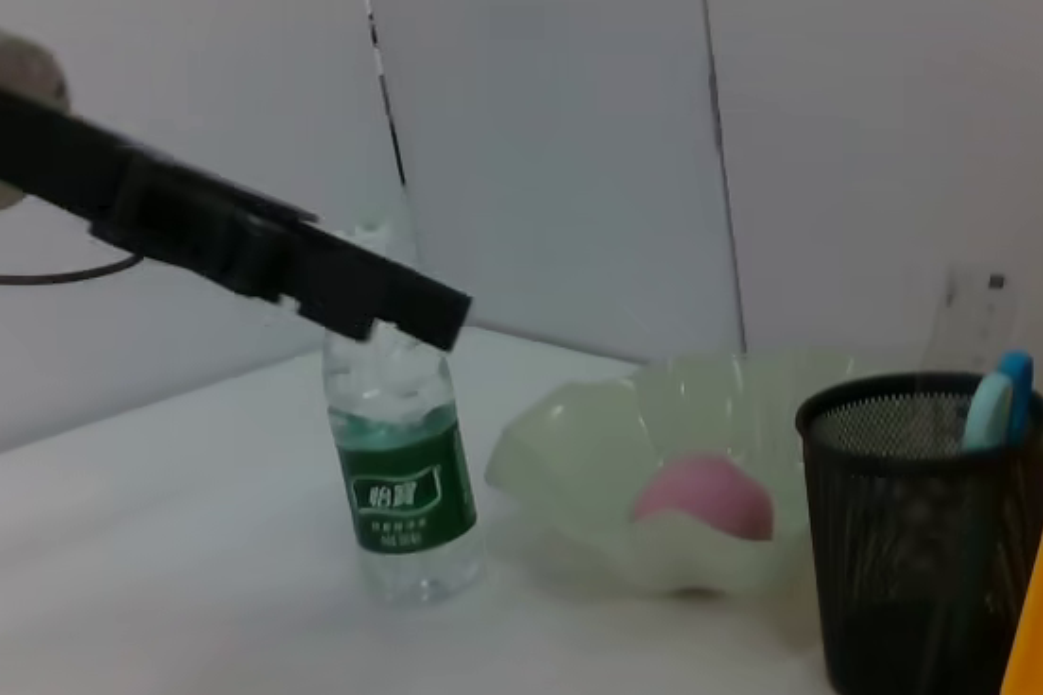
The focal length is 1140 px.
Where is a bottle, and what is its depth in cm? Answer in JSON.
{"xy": [390, 393], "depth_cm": 50.9}
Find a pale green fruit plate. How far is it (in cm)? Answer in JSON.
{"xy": [582, 450], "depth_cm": 60.8}
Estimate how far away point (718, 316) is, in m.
0.742
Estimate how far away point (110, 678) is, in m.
0.516
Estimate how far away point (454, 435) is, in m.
0.531
